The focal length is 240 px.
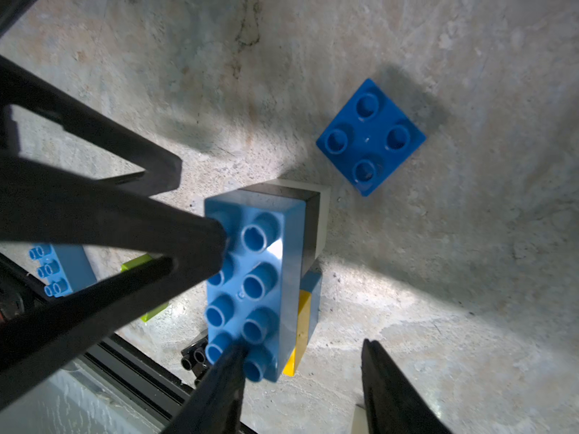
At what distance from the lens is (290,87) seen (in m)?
0.119

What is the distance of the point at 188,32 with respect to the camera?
131 millimetres

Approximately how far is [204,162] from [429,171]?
4.77 inches

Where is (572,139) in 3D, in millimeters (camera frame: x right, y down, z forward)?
(106, -27, 86)

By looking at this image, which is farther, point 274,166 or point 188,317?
point 188,317

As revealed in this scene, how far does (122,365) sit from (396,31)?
31.8 cm

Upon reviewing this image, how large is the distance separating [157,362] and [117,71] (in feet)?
0.699

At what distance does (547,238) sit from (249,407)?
0.686 feet

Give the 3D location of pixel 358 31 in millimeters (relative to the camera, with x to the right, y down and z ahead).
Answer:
(30, -74, 103)

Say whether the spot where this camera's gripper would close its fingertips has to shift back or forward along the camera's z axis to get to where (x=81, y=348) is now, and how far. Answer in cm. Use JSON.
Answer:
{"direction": "back", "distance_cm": 3.4}

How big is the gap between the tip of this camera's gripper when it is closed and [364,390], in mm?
30

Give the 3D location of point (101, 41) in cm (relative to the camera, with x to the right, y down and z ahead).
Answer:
(-11.5, -10.0, 15.3)

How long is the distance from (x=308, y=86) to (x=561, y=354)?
0.163 metres

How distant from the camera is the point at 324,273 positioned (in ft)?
0.452

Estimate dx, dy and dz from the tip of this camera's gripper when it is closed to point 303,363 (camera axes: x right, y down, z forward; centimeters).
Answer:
(0.5, 3.9, 6.4)

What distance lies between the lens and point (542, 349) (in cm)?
10.7

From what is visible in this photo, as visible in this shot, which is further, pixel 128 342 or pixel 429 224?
pixel 128 342

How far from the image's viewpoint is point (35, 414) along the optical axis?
1.149ft

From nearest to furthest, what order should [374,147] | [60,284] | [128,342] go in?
[374,147]
[60,284]
[128,342]

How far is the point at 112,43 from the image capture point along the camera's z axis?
0.151 meters

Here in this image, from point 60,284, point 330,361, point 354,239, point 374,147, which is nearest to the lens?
point 374,147

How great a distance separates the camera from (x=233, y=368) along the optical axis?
0.084 metres

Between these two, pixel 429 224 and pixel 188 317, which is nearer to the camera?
pixel 429 224

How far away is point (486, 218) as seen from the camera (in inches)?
4.04

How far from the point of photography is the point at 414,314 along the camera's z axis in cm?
12.5

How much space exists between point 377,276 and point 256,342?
72 millimetres

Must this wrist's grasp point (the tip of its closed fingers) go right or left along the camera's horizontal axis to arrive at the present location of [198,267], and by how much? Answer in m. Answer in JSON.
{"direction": "left", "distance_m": 0.033}
